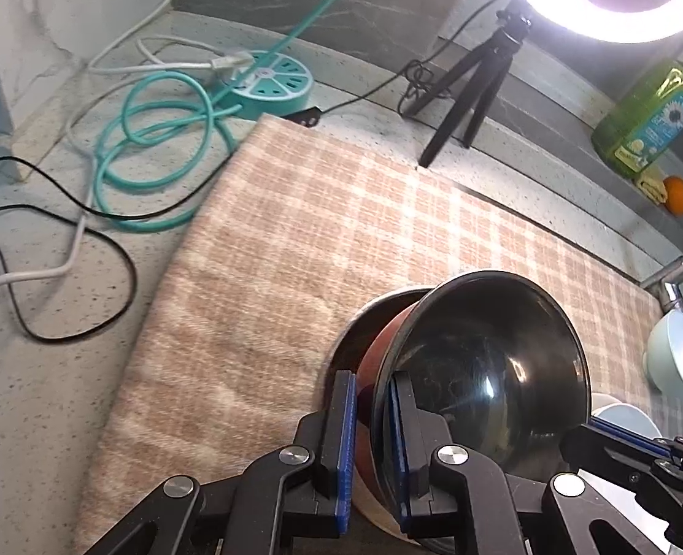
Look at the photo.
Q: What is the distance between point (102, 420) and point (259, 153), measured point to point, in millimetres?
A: 242 mm
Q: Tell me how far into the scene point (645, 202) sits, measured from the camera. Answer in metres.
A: 0.463 m
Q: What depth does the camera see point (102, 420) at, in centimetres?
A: 20.3 cm
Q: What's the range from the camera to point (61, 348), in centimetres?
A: 21.5 cm
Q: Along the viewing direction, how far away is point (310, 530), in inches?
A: 2.6 in
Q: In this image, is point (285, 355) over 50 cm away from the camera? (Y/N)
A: N
